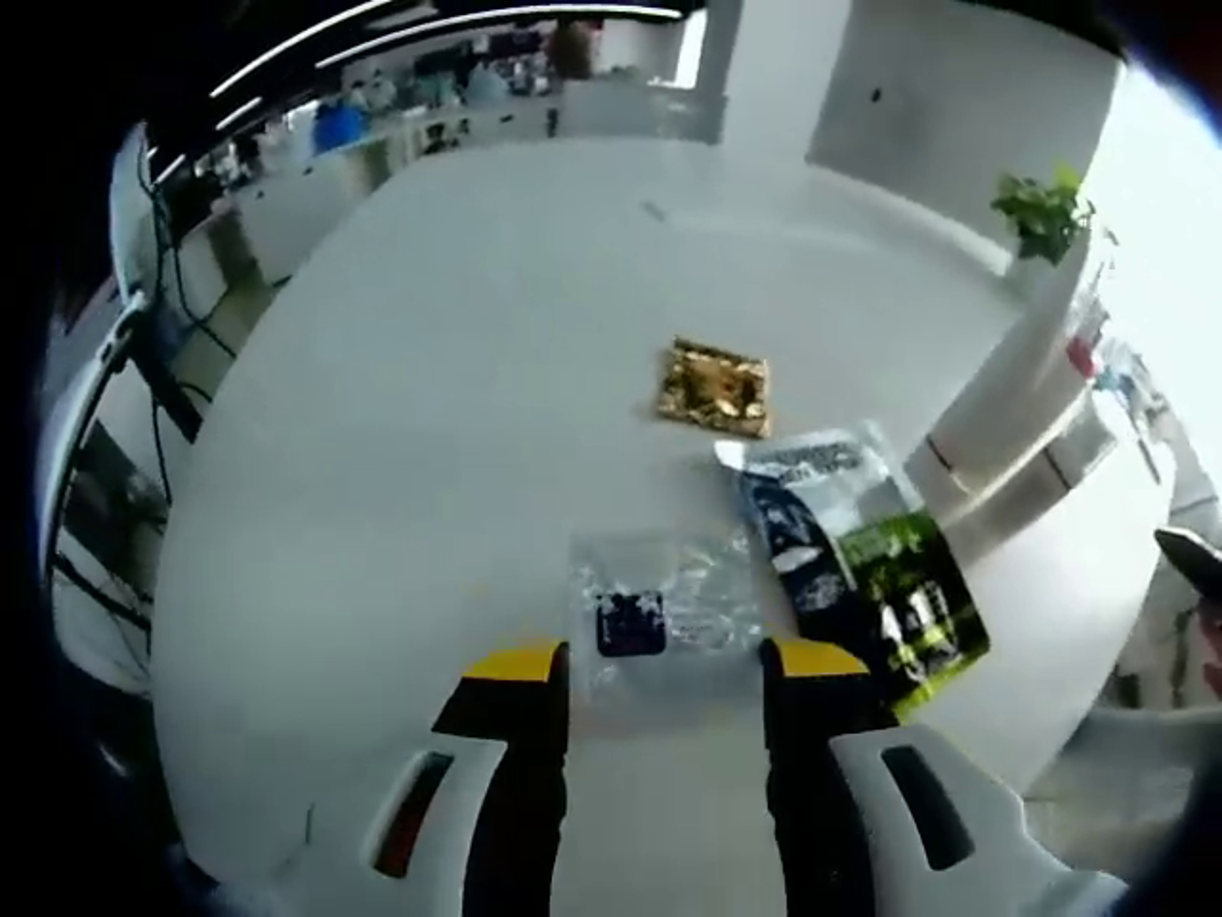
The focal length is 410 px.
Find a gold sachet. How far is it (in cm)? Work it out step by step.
Location: (715, 386)
Endpoints: (661, 376), (769, 401)
Apparent size = √((769 − 661)² + (401 − 376)²) = 111 px
Real size ≈ 6.4 cm
Distance from the camera = focal length × real size / apparent size = 410 × 6.4 / 111 = 23.6 cm
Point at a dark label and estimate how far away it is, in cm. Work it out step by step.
Location: (652, 612)
Endpoints: (597, 626), (666, 622)
Apparent size = √((666 − 597)² + (626 − 622)²) = 69 px
Real size ≈ 2.2 cm
Distance from the camera = focal length × real size / apparent size = 410 × 2.2 / 69 = 13.1 cm
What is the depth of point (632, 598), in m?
0.130
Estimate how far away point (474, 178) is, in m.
0.459
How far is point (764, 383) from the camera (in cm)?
23.5
